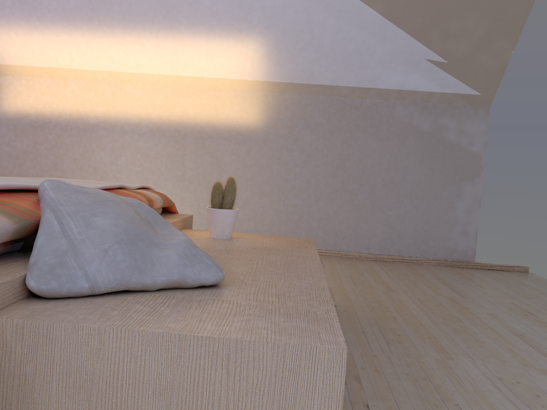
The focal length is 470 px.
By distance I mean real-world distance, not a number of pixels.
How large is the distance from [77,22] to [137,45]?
43 cm

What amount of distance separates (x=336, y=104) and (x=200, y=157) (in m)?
1.13

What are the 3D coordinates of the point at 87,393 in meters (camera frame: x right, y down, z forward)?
(-0.33, 0.33, 0.84)

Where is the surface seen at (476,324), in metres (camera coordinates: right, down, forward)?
(0.91, 0.53, 2.11)

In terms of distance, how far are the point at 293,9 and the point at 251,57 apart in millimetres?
471

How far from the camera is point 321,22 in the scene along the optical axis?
3.22 m

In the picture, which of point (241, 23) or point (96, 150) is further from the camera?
point (96, 150)

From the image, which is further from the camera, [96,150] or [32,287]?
[96,150]

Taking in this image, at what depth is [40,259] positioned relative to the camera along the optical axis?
3.26ft

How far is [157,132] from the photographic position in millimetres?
3713

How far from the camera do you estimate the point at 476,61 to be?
10.9 feet

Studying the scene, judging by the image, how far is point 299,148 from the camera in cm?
367

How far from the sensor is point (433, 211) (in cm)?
365

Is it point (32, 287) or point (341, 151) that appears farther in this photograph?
point (341, 151)

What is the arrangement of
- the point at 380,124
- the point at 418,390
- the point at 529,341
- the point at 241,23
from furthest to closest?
the point at 380,124 > the point at 241,23 > the point at 529,341 > the point at 418,390

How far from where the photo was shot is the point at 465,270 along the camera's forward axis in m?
3.51

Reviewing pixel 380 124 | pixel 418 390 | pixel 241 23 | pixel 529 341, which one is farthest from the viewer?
pixel 380 124

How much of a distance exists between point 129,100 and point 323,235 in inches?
72.8

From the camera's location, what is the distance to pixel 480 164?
3.61 meters

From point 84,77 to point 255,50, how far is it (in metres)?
1.38

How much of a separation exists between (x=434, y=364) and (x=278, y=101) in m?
2.51

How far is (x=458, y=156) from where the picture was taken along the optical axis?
3.62 m

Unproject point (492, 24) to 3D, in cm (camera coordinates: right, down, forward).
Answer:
(145, -119, 313)
